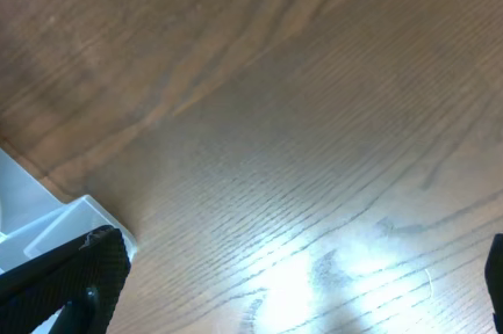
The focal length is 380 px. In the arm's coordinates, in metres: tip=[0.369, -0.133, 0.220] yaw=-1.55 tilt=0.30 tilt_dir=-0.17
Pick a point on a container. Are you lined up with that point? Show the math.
Container: at (2, 219)
Going straight down, the gripper lands at: (286, 127)
Offset right in the picture ≈ -0.241 m
Offset up in the picture ≈ -0.080 m
Picture right, in the arm's axes = (cos(yaw), sin(yaw)) = (cos(-1.55), sin(-1.55)) = (0.021, -1.000)
Picture up, in the arm's axes = (-sin(yaw), cos(yaw)) = (1.000, 0.021)
Move = offset right · picture right + offset up · picture up = -0.241 · (0.021, -1.000) + (-0.080) · (1.000, 0.021) = (-0.085, 0.239) m
Target = tip + move = (0.369, -0.133) + (-0.085, 0.239) = (0.284, 0.106) m
Length of the move = √((-0.085)² + 0.239²) = 0.254 m
Lined up (within 0.02 m)? 0.254 ≥ 0.02, so no
